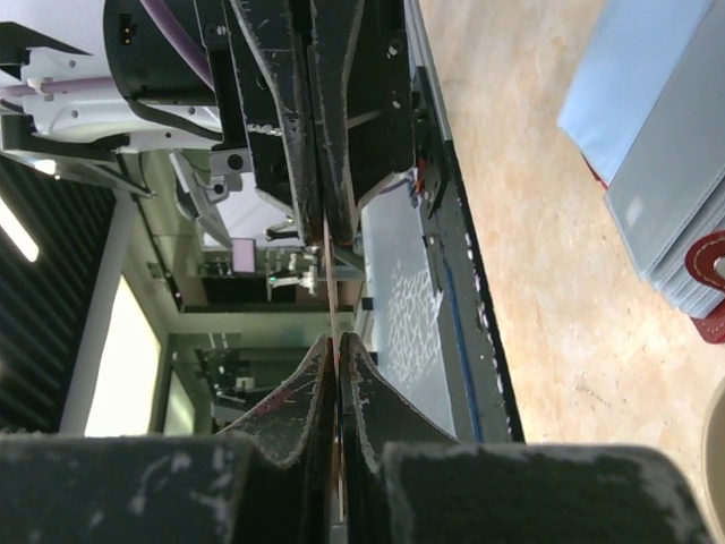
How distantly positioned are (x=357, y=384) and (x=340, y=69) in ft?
0.267

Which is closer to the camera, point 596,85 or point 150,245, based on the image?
point 596,85

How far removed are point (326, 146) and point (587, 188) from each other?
0.668ft

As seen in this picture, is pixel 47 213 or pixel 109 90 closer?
pixel 109 90

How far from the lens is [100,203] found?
4382mm

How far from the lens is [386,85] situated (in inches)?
6.69

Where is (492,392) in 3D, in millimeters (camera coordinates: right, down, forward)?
(107, 100, 406)

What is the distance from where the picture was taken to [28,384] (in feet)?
11.350

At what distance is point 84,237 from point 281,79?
15.380 ft

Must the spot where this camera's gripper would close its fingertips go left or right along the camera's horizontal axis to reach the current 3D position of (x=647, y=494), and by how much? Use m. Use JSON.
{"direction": "right", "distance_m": 0.025}

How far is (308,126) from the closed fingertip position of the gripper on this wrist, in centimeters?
6.4

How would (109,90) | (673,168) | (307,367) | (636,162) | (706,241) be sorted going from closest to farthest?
(307,367), (706,241), (673,168), (636,162), (109,90)

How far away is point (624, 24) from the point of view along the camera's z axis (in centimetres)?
22.2

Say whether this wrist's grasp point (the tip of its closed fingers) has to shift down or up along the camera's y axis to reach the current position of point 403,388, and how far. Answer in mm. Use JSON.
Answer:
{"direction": "down", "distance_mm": 148}

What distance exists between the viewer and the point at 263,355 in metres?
5.365

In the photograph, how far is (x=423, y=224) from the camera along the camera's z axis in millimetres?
609

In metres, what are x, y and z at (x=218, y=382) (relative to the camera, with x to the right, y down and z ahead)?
(-1.547, 1.182, 5.193)

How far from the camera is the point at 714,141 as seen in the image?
16.7 centimetres

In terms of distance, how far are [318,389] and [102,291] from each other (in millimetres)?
4773

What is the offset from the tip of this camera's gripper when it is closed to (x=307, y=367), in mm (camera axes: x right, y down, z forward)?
(-6, 0, -37)

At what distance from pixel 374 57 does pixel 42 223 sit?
4196mm

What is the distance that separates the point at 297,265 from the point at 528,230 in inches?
144.36

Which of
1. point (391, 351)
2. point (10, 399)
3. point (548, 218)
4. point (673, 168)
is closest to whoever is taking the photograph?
point (673, 168)

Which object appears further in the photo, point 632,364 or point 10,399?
point 10,399

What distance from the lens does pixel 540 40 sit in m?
0.323

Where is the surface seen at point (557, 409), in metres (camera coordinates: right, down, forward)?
(0.121, 0.086, 0.305)

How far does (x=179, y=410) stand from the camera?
16.489 ft
